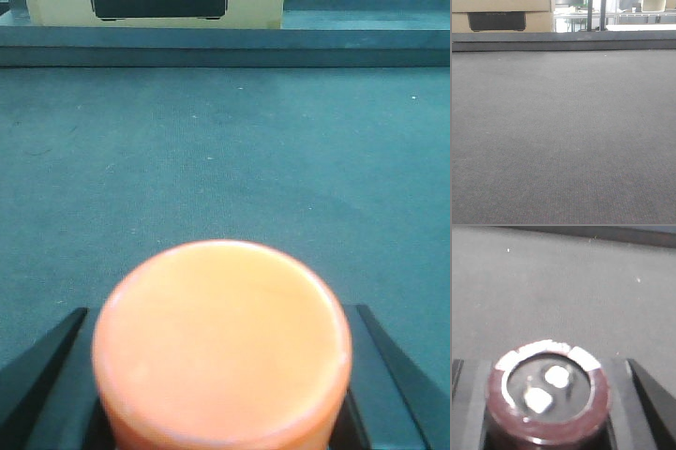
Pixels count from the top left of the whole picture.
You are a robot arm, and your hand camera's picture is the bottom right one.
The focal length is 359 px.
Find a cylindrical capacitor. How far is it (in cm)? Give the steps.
Position in the image: (547, 391)
Edges: (487, 407), (609, 407)
Size in the image = 609 - 487 = 122 px
Real size ≈ 2.8 cm
Depth = focal length × real size / size in the image = 359 × 2.8 / 122 = 8.2 cm
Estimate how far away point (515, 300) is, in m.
0.689
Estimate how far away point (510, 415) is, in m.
0.081
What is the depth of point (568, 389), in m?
0.087
